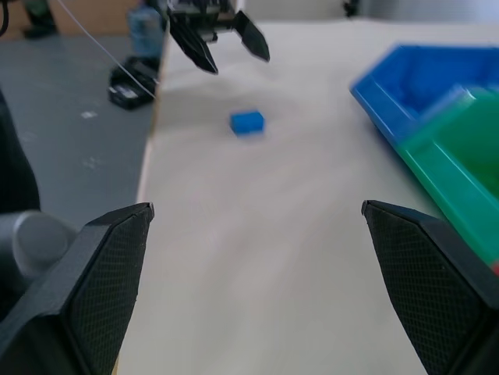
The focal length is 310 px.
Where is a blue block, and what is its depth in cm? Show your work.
Pixel: (248, 123)
Endpoints: (230, 125), (264, 121)
Apparent size = √((264 − 230)² + (125 − 121)²) = 34 px
Real size ≈ 3.5 cm
Depth = focal length × real size / apparent size = 310 × 3.5 / 34 = 31.9 cm
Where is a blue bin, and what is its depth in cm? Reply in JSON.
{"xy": [418, 80], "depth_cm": 34.2}
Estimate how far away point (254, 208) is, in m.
0.246
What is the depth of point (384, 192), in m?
0.263
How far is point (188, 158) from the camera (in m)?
0.293
